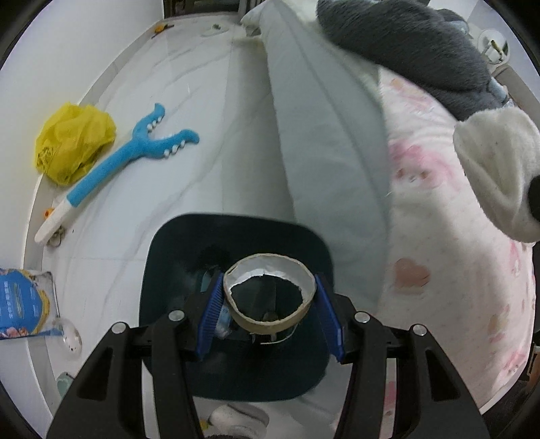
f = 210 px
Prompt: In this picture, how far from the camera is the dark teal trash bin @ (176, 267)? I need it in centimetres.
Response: Estimated at 28.9 centimetres.

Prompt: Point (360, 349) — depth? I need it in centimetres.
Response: The camera is 6.0 centimetres from point (360, 349).

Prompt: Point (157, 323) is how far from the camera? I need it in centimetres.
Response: I'd say 6.7 centimetres.

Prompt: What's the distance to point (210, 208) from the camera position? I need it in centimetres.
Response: It's about 54.1 centimetres away.

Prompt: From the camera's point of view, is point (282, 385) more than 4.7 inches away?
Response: yes

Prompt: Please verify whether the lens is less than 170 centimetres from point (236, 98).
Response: yes

